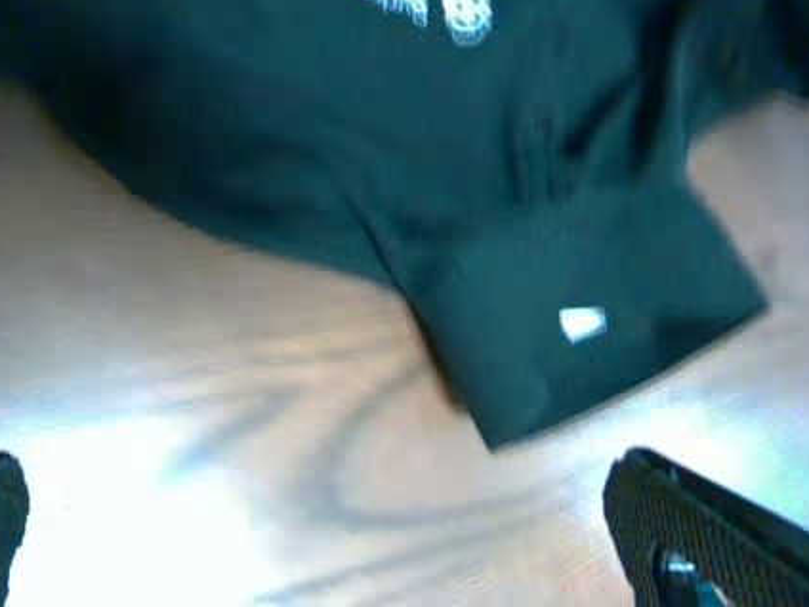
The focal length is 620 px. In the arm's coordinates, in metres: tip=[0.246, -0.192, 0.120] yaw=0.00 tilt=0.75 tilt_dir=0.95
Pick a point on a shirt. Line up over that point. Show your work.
Shirt: pixel (334, 111)
Spot straight below the gripper: (131, 408)
Error right in the picture ≈ 0.074 m
Error up in the picture ≈ 0.116 m
Picture right, in the arm's axes = (cos(yaw), sin(yaw)) = (cos(0.00), sin(0.00)) = (1.000, 0.000)
Picture up, in the arm's axes = (-sin(yaw), cos(yaw)) = (0.000, 1.000)
Move = error right × picture right + error up × picture up = 0.074 × (1.000, 0.000) + 0.116 × (0.000, 1.000) = (0.074, 0.116) m
New position = tip + move = (0.246, -0.192) + (0.074, 0.116) = (0.320, -0.076) m
Distance to move = √(0.074² + 0.116²) = 0.138 m
Lined up already (within 0.02 m)? 0.138 ≥ 0.02, so no
